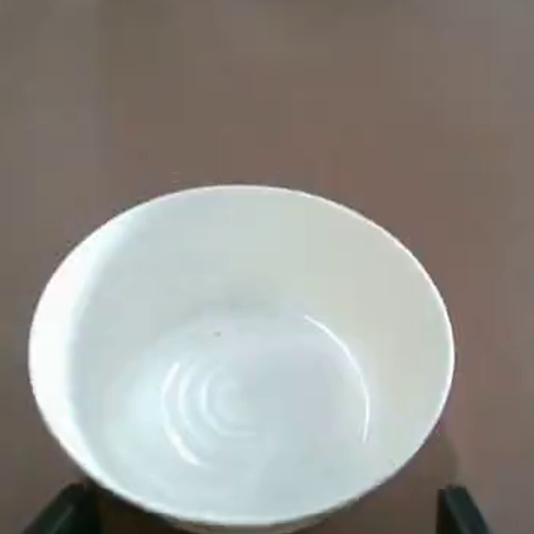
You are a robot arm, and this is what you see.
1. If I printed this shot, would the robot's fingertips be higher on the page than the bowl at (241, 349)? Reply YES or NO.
NO
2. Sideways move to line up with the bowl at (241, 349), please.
Left 0.5 in
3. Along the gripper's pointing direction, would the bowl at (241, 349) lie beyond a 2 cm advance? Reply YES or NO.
YES
